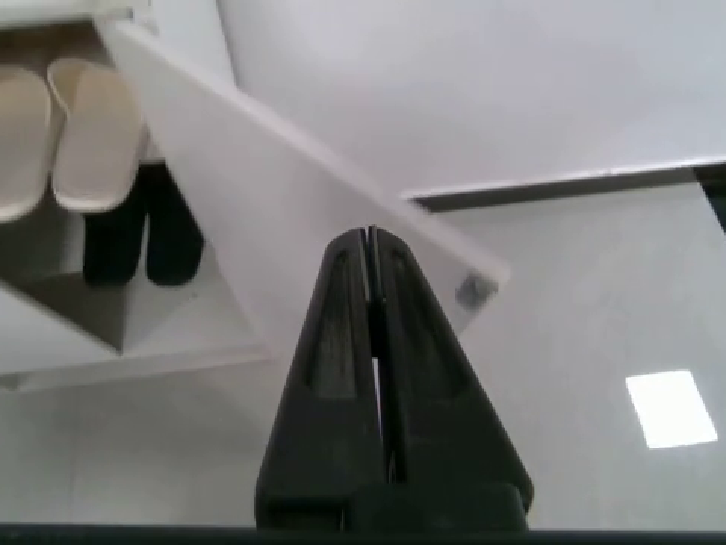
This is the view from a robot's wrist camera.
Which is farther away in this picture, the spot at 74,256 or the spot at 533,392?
spot at 533,392
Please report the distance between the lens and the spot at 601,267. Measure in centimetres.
106.9
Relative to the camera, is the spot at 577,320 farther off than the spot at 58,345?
yes
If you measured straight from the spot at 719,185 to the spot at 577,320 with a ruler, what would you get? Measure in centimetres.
47.2
